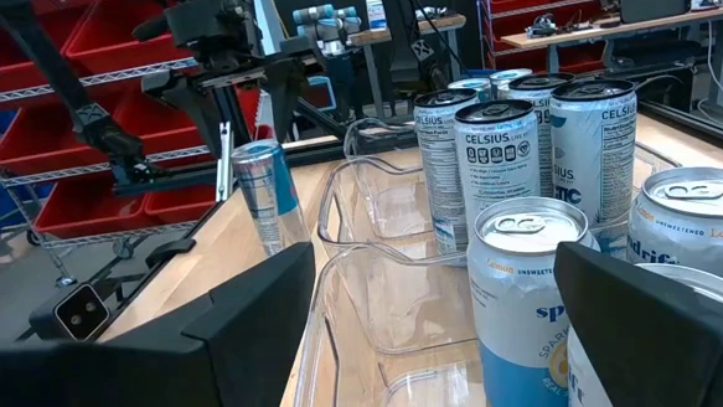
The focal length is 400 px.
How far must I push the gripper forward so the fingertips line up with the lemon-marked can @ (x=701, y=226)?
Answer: Around 3 in to go.
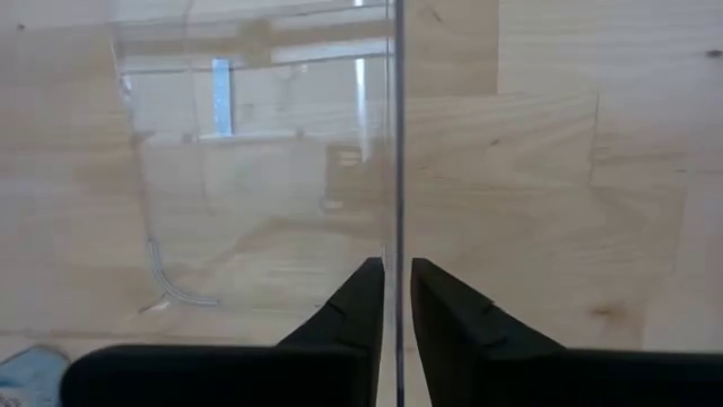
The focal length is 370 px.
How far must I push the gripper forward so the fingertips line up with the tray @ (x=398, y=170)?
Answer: Around 4 in to go.
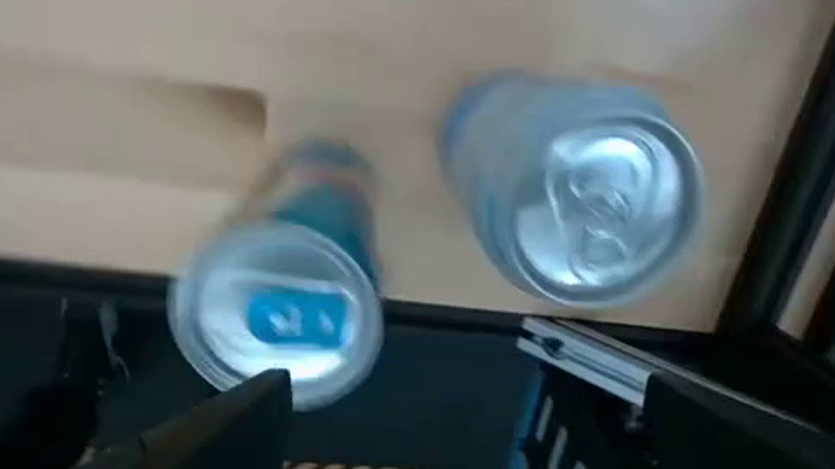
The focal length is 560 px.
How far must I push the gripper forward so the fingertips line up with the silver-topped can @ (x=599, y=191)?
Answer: Around 2 in to go.
